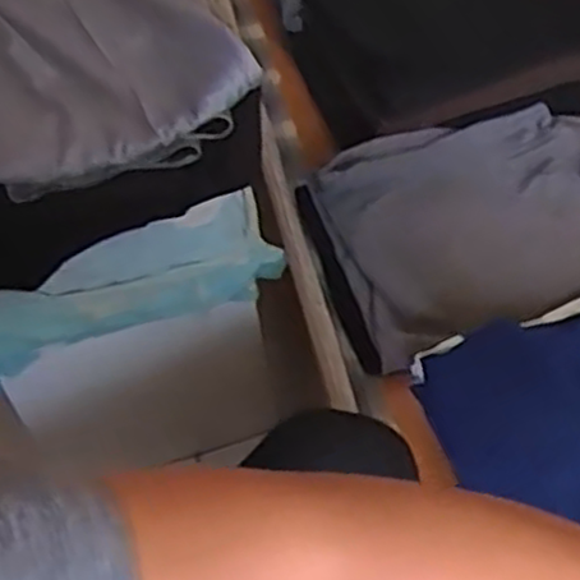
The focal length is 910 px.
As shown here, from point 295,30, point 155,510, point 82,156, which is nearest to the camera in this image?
point 155,510

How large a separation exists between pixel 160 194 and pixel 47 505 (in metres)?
0.79

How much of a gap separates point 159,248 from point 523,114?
44.0 centimetres

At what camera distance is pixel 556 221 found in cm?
91.5

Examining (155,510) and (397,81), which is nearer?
(155,510)

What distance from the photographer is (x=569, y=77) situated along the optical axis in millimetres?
1011

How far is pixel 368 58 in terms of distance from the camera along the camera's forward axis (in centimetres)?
117.7

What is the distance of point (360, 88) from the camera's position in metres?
1.21

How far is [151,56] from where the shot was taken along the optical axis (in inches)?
32.77

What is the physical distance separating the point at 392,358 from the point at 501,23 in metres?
0.54

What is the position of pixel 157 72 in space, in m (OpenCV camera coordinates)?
(-0.121, -0.200, 0.834)

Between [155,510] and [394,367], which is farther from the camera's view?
[394,367]

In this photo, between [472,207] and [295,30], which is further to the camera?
[295,30]

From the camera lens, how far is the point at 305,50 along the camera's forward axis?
3.820 ft

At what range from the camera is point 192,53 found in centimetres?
80.6

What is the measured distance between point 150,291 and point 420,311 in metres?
0.27

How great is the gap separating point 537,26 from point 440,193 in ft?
1.17

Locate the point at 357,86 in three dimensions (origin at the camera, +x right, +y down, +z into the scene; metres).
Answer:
(0.089, -0.272, 1.205)

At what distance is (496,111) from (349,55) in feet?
0.81

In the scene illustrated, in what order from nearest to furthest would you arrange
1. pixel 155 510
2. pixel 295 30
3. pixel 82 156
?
pixel 155 510
pixel 82 156
pixel 295 30

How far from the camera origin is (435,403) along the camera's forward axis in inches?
30.79

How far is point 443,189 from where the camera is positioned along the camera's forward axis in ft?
3.12

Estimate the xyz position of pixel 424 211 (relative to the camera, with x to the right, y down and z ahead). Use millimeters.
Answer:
(140, -81, 940)
